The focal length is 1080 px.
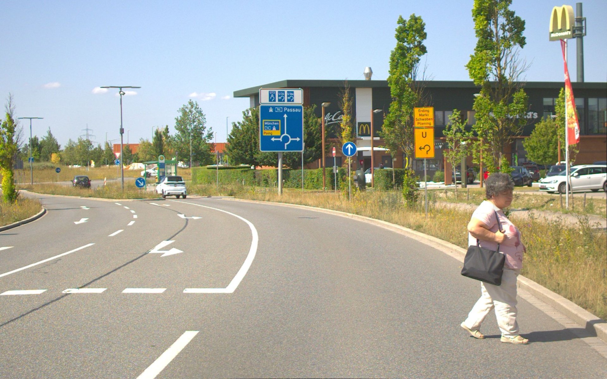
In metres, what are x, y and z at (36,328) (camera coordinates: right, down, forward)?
(-2.53, 1.37, 10.38)

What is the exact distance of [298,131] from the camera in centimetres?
6084

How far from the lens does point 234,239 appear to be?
23.9m

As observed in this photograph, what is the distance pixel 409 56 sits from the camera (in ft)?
112

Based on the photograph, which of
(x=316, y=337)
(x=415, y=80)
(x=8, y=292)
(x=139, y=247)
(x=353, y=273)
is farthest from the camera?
(x=415, y=80)

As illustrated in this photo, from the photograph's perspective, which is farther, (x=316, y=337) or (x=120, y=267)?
(x=120, y=267)

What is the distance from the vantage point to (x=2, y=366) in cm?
834

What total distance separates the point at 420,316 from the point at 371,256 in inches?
313

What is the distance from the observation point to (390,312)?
11612 mm

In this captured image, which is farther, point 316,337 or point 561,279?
point 561,279

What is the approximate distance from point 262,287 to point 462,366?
19.1 ft

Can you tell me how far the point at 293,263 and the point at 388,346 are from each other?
8.51 metres

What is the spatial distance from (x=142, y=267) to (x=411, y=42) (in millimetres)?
19034

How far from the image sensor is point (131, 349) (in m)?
9.18

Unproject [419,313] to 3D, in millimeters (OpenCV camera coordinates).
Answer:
(1250, 1346, 11517)

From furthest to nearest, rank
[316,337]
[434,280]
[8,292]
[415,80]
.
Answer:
[415,80] > [434,280] > [8,292] > [316,337]

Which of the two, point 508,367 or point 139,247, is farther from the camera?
point 139,247

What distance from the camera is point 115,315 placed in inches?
445

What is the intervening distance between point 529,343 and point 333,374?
212 centimetres

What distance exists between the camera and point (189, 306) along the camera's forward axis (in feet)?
39.7

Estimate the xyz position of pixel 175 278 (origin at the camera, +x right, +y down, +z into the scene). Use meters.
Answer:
(-1.77, 1.29, 15.22)

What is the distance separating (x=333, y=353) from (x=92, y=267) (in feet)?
29.3

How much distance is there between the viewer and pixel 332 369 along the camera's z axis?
826 cm
